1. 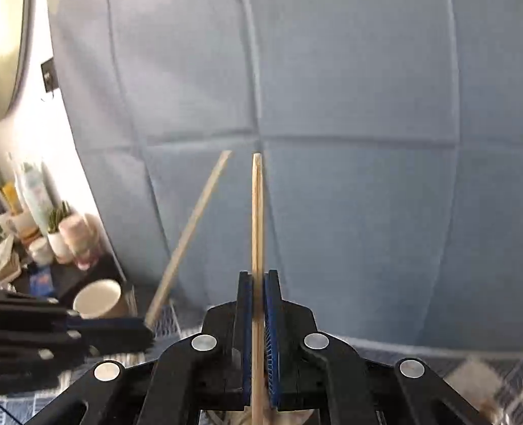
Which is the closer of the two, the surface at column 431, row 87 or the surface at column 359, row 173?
the surface at column 431, row 87
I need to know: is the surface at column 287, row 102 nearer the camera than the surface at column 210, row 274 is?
yes
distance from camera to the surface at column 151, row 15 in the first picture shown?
12.3 inches
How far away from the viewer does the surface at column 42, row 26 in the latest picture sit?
15.5 inches
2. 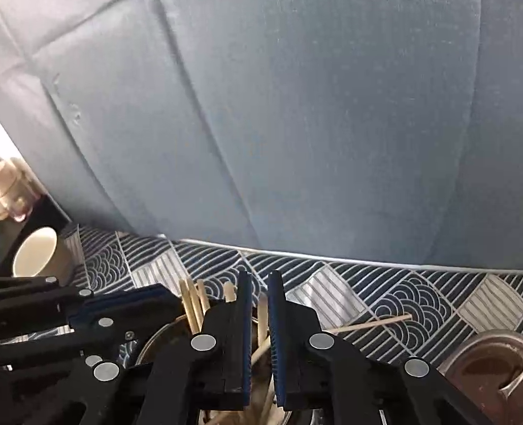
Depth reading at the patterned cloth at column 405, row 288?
12.7 inches
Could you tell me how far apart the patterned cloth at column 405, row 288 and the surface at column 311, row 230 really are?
5.1 inches
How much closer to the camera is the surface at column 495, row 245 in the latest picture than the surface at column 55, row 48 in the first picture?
5.4 inches
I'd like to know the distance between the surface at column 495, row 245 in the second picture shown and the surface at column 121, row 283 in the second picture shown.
18.7 inches
